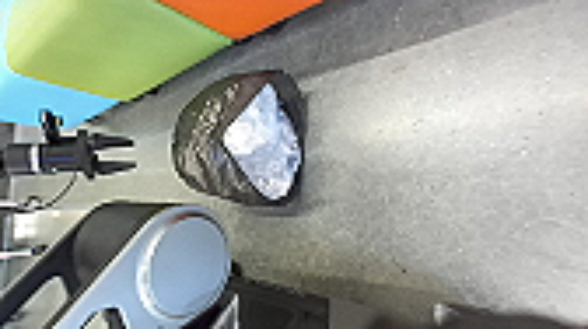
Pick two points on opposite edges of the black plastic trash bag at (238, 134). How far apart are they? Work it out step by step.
Physical size ≈ 27.7 cm
Edges: (238, 75), (238, 201)
Apparent size = 201 − 75 = 126 px
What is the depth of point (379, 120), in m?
0.661
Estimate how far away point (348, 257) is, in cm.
66.7
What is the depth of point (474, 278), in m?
0.529
